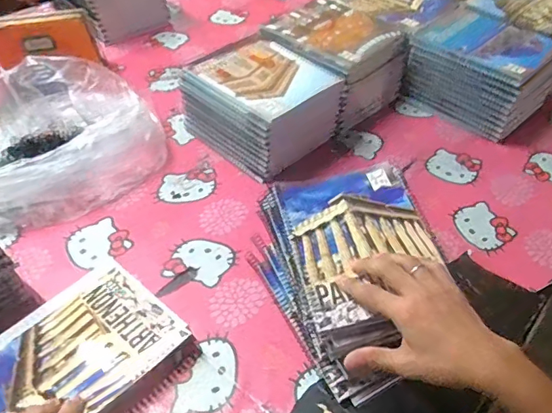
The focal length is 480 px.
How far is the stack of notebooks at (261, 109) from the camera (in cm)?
73.9
